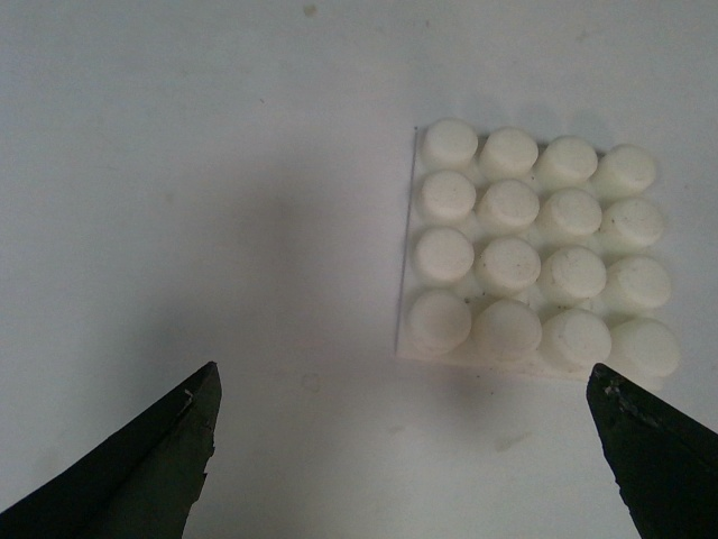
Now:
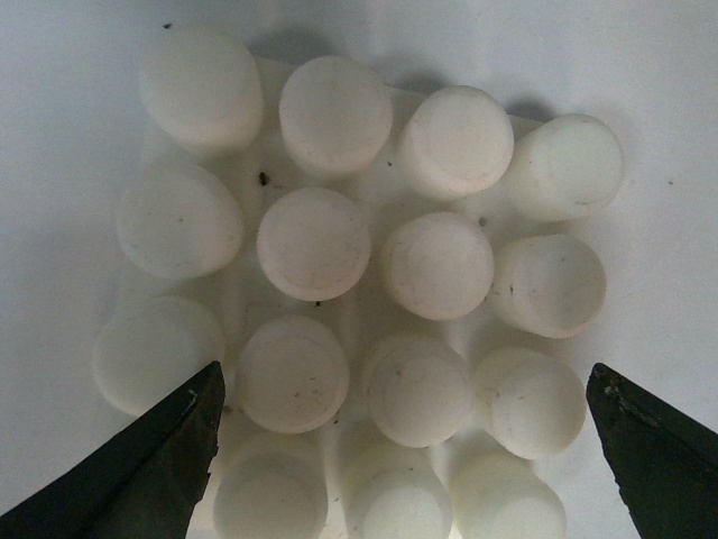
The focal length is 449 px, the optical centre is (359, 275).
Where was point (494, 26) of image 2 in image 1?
[569, 120]
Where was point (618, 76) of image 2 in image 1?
[640, 139]
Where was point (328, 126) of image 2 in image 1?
[511, 151]
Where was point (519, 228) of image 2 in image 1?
[606, 206]
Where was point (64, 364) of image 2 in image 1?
[379, 274]
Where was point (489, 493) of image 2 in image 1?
[627, 325]
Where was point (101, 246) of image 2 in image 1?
[393, 218]
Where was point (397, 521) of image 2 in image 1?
[581, 328]
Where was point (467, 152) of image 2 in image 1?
[577, 160]
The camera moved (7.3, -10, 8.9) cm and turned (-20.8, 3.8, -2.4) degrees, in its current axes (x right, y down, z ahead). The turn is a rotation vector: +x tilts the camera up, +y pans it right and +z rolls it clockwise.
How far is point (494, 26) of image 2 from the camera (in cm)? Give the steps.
Match in image 1: (569, 120)
Lens distortion: small
Corrected for the turn = (569, 120) rotated by (20.8, -3.8, 2.4) degrees = (586, -79)
Shift in y = -79 - 26 = -105 px
Pixels from centre = -79 - 275 = -354 px
Depth = (focal length * move down - pixels from centre * move ahead) / shift = (449 * (-10) - (-354) * 8.9) / (-105) = (-4490 - (-3150.6)) / (-105) = -1339.4 / (-105) = 12.8 cm
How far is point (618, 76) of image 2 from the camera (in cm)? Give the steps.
Match in image 1: (640, 139)
Lens distortion: small
Corrected for the turn = (640, 139) rotated by (20.8, -3.8, 2.4) degrees = (659, -45)
Shift in y = -45 - 76 = -121 px
Pixels from centre = -45 - 275 = -320 px
Depth = (focal length * move down - pixels from centre * move ahead) / shift = (449 * (-10) - (-320) * 8.9) / (-121) = (-4490 - (-2848)) / (-121) = -1642 / (-121) = 13.6 cm
